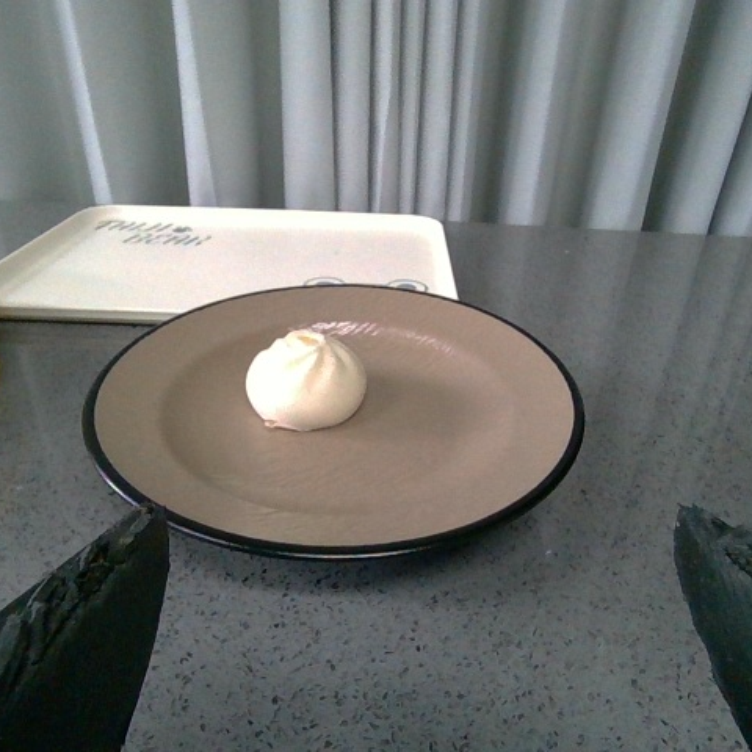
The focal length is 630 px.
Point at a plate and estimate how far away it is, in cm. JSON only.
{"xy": [467, 430], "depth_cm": 30.1}
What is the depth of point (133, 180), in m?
0.733
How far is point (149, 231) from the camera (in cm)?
65.7
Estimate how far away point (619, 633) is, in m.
0.230
